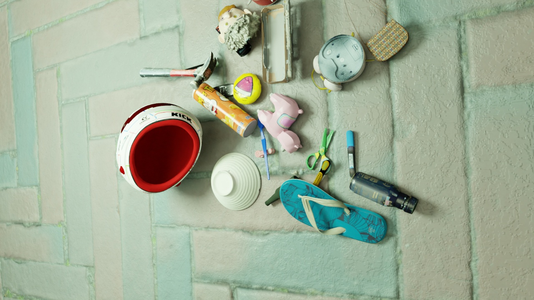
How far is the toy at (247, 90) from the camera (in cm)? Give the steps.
Edge pixels: (247, 73), (247, 104)
True size across the line of sight: about 9.2 cm
Size in the image = 104 - 73 = 31 px
Focal length: about 380 px
Depth = focal length * true size / size in the image = 380 * 9.2 / 31 = 112.8 cm
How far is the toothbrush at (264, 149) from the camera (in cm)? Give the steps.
Edge pixels: (259, 120), (269, 178)
True size across the line of sight: about 16.9 cm
Size in the image = sqrt((269 - 259)^2 + (178 - 120)^2) = 59 px
Depth = focal length * true size / size in the image = 380 * 16.9 / 59 = 108.8 cm
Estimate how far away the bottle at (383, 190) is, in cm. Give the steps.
Edge pixels: (351, 179), (415, 207)
True size across the line of sight: about 17.0 cm
Size in the image = sqrt((415 - 351)^2 + (207 - 179)^2) = 70 px
Depth = focal length * true size / size in the image = 380 * 17.0 / 70 = 92.3 cm
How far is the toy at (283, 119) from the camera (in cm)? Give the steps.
Edge pixels: (258, 109), (296, 150)
True size across the line of sight: about 15.3 cm
Size in the image = sqrt((296 - 258)^2 + (150 - 109)^2) = 56 px
Depth = focal length * true size / size in the image = 380 * 15.3 / 56 = 103.8 cm
